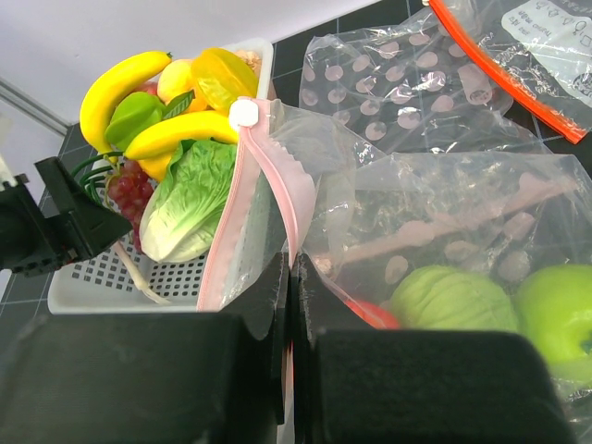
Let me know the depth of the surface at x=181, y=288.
0.470 meters or so.
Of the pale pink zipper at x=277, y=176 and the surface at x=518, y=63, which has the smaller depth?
The pale pink zipper at x=277, y=176 sits closer.
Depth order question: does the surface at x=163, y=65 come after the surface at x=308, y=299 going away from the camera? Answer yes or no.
yes
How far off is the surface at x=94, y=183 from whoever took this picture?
It's 0.471 meters away.
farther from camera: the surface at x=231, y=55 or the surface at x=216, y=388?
Farther: the surface at x=231, y=55
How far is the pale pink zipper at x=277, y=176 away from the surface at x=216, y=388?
Roughly 0.124 meters.
